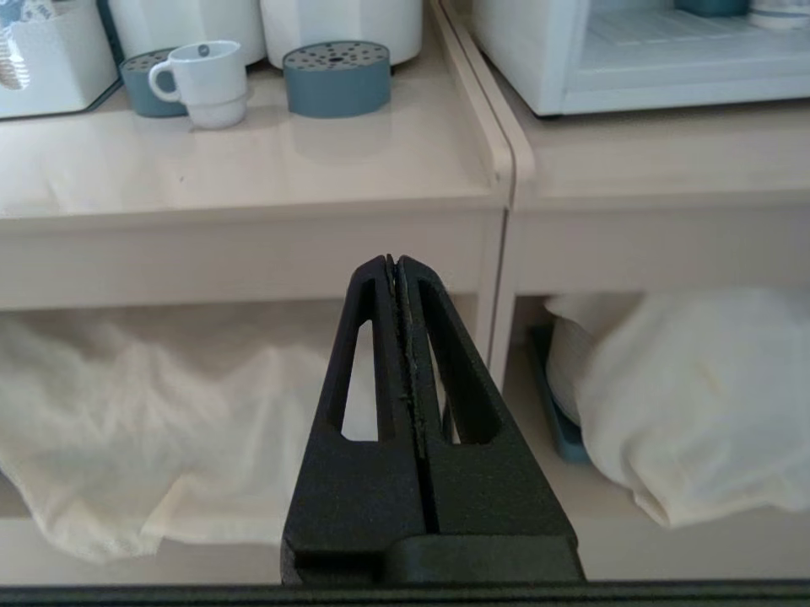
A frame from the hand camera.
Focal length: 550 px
Question: What width must the gripper clear to close on the cup?
Answer: 9.6 cm

Question: Let me know the depth of the cup.
Answer: 54.5 cm

